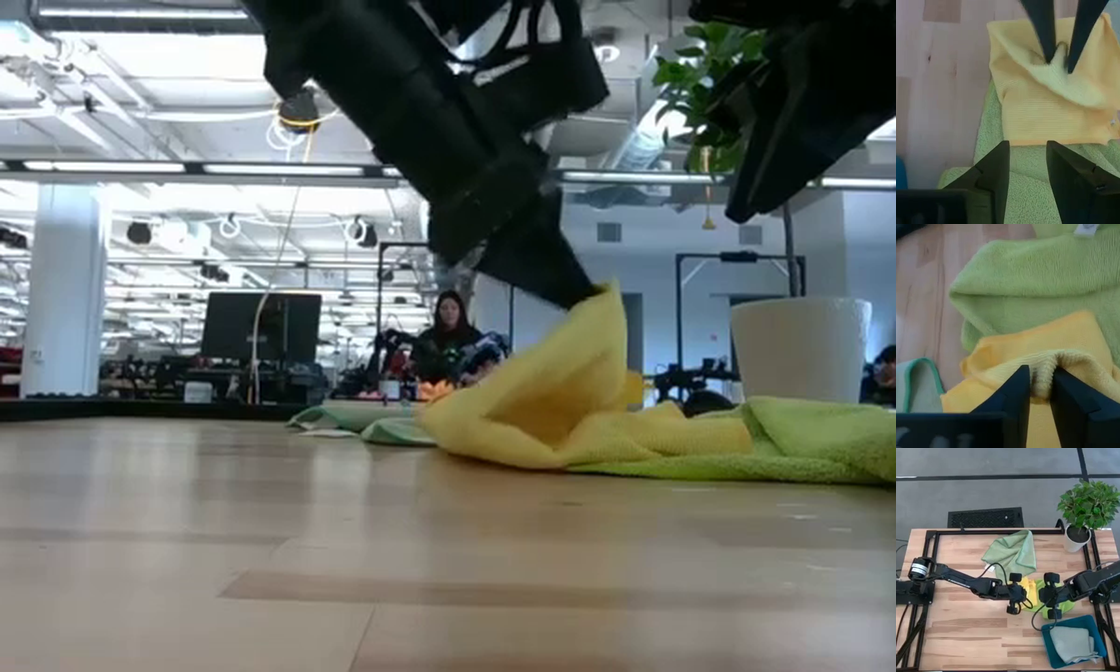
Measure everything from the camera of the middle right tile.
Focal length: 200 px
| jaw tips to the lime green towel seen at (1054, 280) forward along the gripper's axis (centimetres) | 11.9 |
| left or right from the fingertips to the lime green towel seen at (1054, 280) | right |
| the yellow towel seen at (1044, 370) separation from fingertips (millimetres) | 18 |
